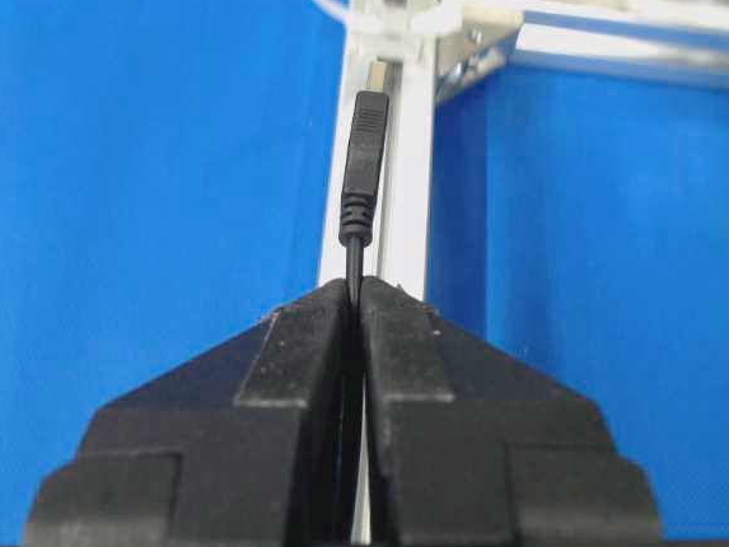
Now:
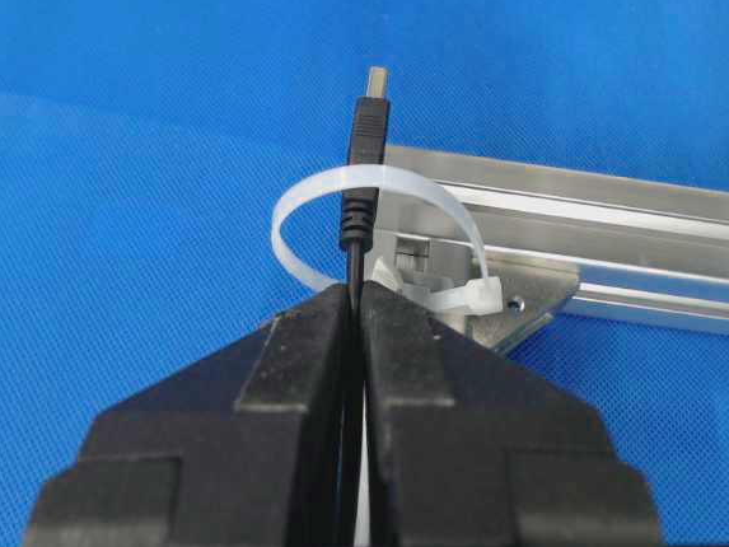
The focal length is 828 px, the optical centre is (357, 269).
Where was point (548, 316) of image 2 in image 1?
[497, 57]
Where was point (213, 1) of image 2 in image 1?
out of view
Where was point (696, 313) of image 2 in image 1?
[614, 57]
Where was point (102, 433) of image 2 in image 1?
on the gripper
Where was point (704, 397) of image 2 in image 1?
[621, 123]
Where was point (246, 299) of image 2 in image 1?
[271, 59]
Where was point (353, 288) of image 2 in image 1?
on the gripper
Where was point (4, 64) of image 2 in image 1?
out of view
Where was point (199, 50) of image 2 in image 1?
out of view
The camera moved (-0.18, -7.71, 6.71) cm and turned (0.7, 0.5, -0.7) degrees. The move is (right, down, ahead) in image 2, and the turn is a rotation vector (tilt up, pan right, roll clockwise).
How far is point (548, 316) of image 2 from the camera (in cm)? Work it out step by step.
In image 1: (497, 57)
Lens distortion: small
Without the rotation = (497, 57) rotated by (-0.7, -0.5, 0.7) degrees = (492, 70)
Shift in y = 70 - 316 = -246 px
Pixels from centre = 70 - 269 = -199 px
Depth = (focal length * move down - pixels from centre * move ahead) / shift = (828 * (-7.71) - (-199) * 6.71) / (-246) = (-6383.88 - (-1335.29)) / (-246) = -5048.59 / (-246) = 20.5 cm
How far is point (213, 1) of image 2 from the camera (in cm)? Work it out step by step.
In image 1: out of view, so can't triangulate
Depth: about 26.7 cm
